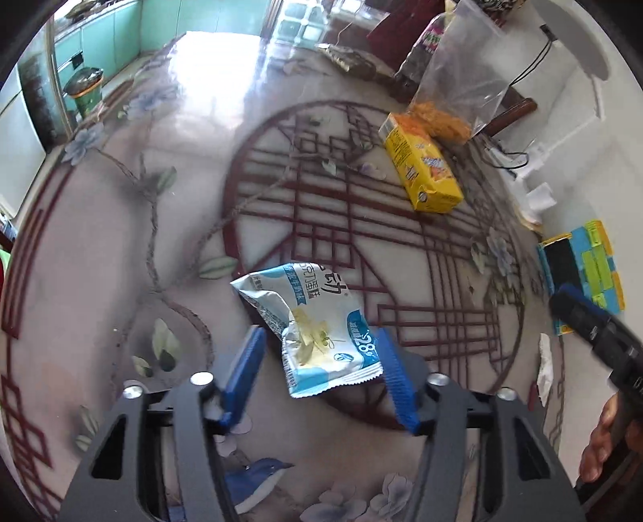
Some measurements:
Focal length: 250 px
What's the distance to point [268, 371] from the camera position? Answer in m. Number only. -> 0.150
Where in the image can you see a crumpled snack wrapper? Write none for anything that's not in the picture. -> [310, 325]
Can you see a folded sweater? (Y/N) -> N
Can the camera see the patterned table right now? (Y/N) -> Y
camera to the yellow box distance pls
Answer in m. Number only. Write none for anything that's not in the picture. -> 0.231
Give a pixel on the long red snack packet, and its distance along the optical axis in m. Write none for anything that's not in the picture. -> none
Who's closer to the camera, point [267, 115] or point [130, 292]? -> point [130, 292]
